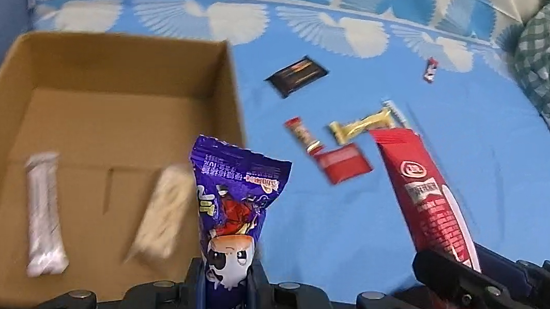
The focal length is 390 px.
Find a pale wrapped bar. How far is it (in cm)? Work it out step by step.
Position in the image: (163, 216)
Endpoints: (146, 206), (185, 222)
Size in pixels = √((185 − 146)² + (222 − 206)²) = 42 px
Real size ≈ 4.5 cm
Depth = focal length × real size ÷ size in pixels = 390 × 4.5 ÷ 42 = 41.8 cm
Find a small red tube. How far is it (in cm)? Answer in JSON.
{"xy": [303, 134], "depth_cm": 57.9}
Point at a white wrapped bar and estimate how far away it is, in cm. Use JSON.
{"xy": [45, 213], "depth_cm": 38.8}
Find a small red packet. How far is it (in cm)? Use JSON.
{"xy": [344, 164], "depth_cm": 55.6}
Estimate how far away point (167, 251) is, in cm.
37.3
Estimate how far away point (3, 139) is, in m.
0.410
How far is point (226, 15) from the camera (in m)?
0.742
